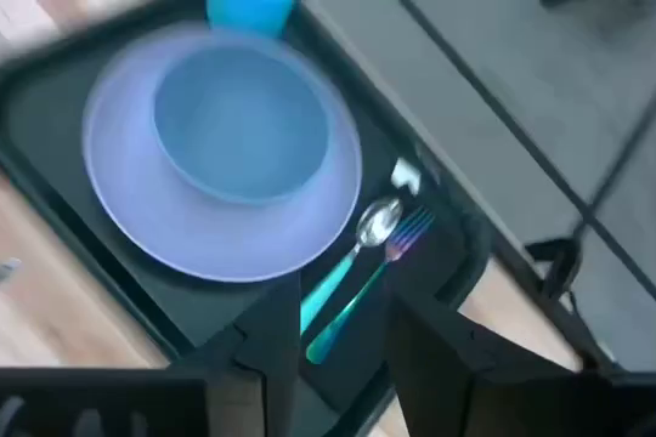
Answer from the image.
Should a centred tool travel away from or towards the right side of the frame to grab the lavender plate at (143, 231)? Away from
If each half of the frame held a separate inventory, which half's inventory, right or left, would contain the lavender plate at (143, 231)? Left
